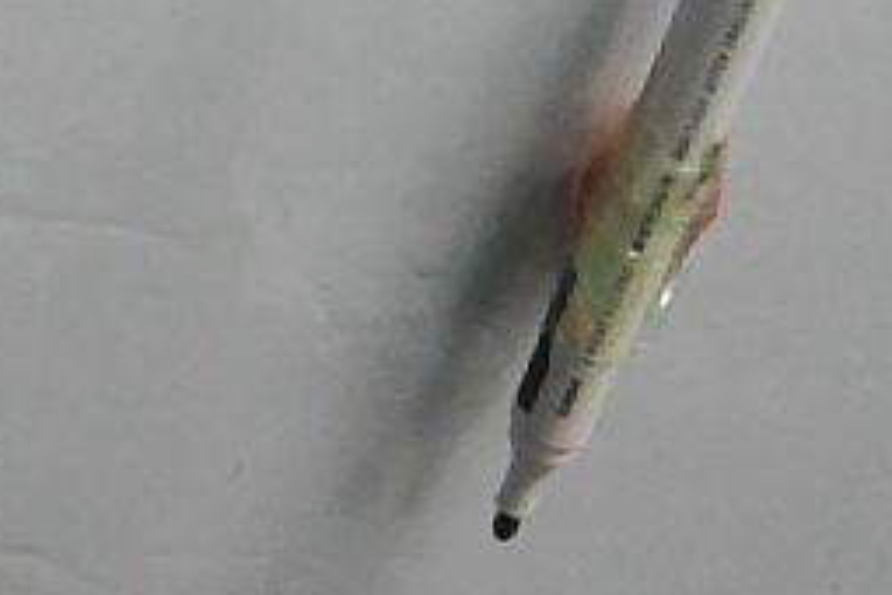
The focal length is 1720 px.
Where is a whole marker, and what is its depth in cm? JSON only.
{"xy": [624, 260], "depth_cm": 27.5}
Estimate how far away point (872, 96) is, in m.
0.30
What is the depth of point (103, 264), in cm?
27.1
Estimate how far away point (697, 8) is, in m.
0.26
